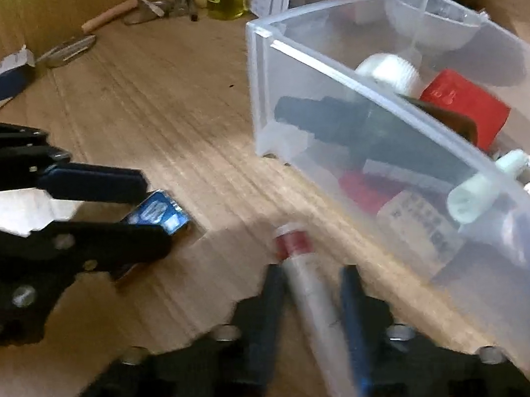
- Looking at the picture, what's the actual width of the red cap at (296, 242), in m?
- 0.015 m
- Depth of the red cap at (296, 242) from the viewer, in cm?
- 12.6 cm
